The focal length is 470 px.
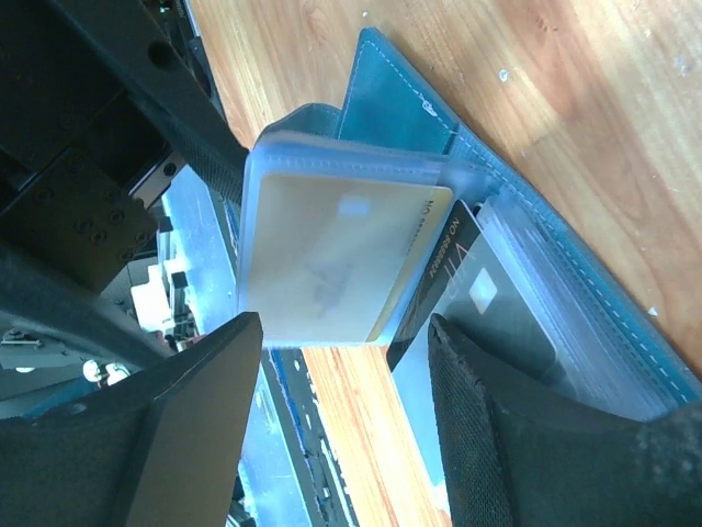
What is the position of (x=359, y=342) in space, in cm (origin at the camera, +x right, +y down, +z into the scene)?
(0.3, 3.0, 18.1)

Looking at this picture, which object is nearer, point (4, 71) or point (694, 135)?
point (694, 135)

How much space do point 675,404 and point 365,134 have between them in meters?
0.126

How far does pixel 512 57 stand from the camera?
119mm

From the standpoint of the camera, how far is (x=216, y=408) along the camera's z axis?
0.105m

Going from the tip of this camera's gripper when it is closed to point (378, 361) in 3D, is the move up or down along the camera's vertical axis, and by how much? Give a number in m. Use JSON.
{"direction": "down", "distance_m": 0.029}

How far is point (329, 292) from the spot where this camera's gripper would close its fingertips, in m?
0.013

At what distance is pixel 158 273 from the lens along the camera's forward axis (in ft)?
3.460

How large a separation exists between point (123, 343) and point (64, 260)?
0.057 m

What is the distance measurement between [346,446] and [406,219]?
0.203 meters

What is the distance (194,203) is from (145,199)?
430 millimetres

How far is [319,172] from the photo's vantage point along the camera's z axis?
0.121 m

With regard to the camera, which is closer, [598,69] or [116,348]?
[598,69]

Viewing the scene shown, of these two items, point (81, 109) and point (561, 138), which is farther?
point (81, 109)

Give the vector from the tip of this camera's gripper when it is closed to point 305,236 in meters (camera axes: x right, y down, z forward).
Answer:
(-0.010, -0.026, -0.012)

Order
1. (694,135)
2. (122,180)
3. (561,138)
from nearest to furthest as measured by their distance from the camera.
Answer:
(694,135) < (561,138) < (122,180)

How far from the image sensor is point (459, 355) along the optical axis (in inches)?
4.14

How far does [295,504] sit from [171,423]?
420mm

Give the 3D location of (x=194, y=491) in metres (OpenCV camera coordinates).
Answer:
(-0.031, 0.045, 0.093)

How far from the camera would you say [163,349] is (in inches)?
5.83

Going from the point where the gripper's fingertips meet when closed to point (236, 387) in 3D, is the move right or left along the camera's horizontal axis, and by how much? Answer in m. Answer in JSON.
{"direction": "left", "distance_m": 0.026}

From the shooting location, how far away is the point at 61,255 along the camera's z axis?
17.1 cm

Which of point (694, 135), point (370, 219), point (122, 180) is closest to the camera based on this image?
point (694, 135)

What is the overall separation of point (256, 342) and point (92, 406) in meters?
0.068

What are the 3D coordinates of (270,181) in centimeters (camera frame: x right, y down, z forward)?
(-2.1, -2.1, 12.1)

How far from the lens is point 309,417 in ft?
1.169

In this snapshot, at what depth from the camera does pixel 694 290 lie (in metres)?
0.092
